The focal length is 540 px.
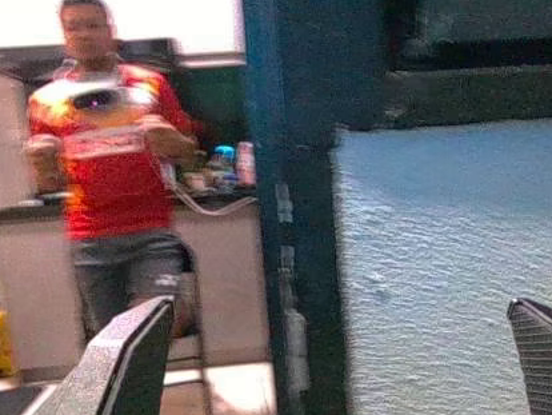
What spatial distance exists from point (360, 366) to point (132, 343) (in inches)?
7.92

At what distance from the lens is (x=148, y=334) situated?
0.307 feet

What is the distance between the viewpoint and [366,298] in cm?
26.0

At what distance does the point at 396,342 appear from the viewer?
0.867 ft

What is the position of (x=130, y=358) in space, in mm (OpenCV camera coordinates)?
(-23, 24, 85)

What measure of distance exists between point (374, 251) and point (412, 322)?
1.64 inches

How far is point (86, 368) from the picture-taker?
0.09 m

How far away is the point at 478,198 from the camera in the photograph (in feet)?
0.81

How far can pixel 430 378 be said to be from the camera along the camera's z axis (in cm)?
26.7

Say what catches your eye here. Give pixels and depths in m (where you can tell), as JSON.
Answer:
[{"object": "person", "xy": [115, 194]}, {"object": "black upright post", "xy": [295, 276]}, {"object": "pale textured panel", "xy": [528, 236], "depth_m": 0.251}]

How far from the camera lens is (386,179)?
0.25 meters

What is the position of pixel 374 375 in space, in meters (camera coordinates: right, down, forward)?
(0.050, 0.086, 0.270)

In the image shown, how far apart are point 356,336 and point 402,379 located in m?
0.03

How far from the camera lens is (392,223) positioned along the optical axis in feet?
0.82
